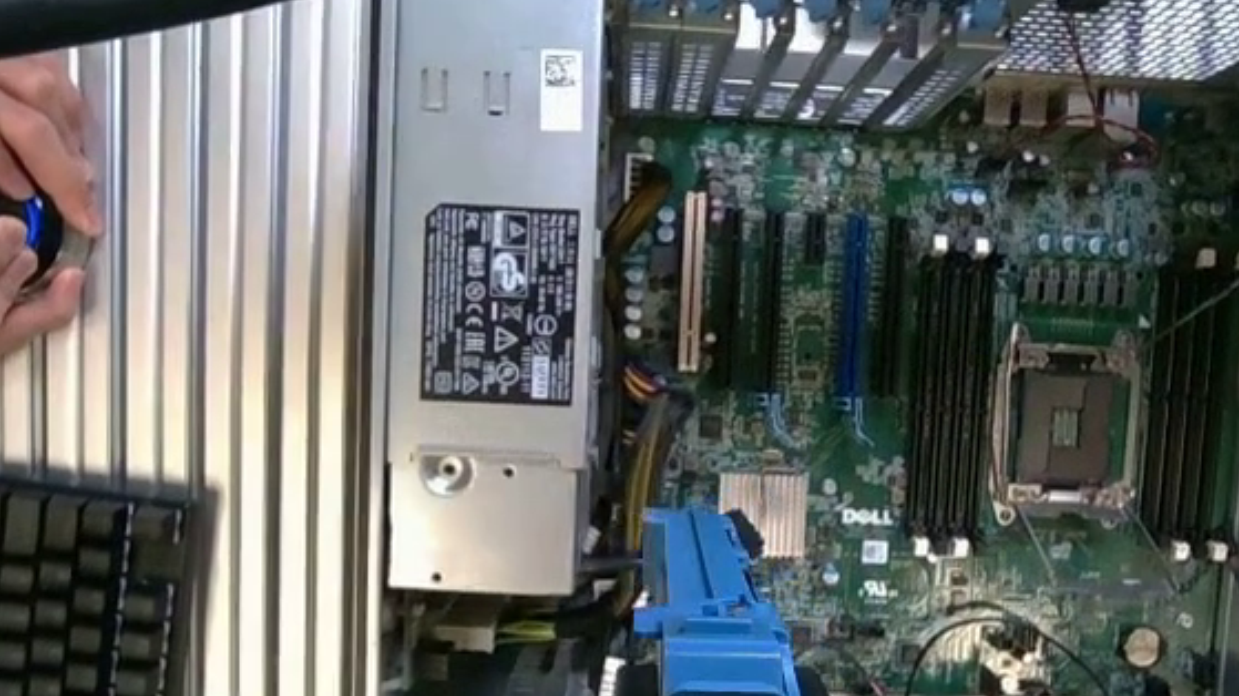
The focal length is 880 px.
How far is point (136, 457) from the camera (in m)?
0.457
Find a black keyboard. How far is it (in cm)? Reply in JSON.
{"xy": [63, 577], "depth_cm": 42.3}
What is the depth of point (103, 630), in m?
0.426
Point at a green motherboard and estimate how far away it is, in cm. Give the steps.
Pixel: (825, 275)
Edge pixels: (932, 132), (944, 622)
Size in the image = sqrt((944 - 932)^2 + (622 - 132)^2) = 490 px
True size: about 25.2 cm
Depth = focal length * true size / size in the image = 880 * 25.2 / 490 = 45.3 cm
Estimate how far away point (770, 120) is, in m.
0.431
